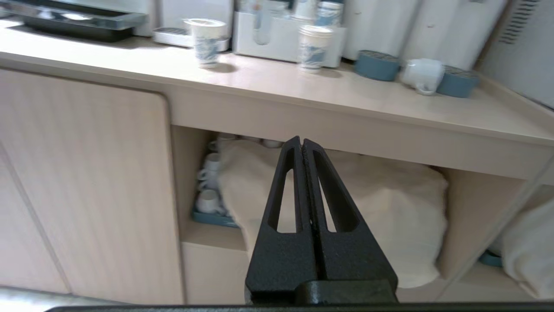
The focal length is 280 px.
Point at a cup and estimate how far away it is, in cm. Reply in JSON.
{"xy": [316, 35], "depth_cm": 65.3}
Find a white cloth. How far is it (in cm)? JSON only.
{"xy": [395, 187], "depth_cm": 81.9}
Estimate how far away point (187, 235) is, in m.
0.838
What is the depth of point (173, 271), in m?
0.877
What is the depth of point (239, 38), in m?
0.721
